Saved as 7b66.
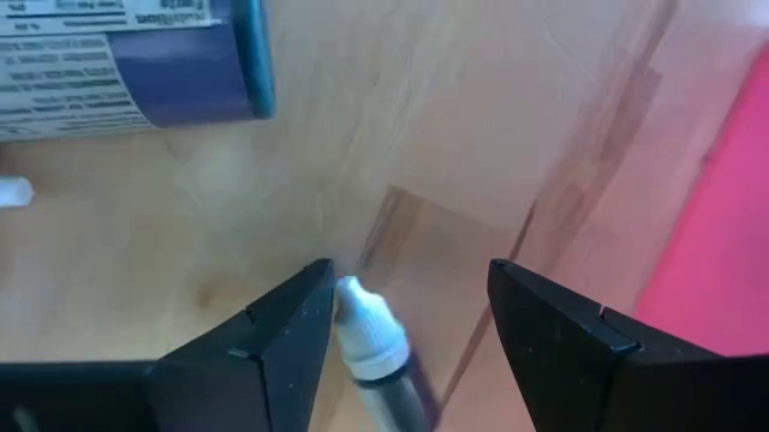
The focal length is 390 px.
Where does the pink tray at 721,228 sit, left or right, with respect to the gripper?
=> right
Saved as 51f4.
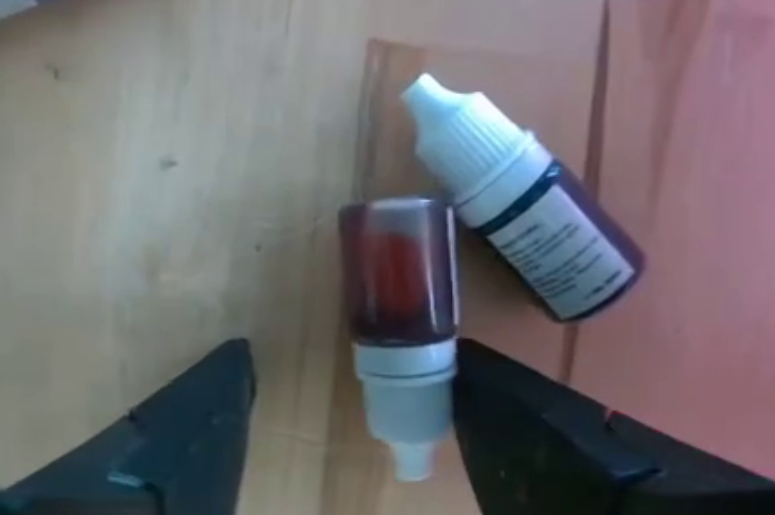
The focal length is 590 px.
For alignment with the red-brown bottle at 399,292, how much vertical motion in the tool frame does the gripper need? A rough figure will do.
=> up 2cm
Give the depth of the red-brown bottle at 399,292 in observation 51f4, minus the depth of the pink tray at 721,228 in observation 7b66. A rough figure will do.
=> -4cm
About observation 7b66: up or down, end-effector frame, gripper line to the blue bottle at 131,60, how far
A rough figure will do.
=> up 6cm
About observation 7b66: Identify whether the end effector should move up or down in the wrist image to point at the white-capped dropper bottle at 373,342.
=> down
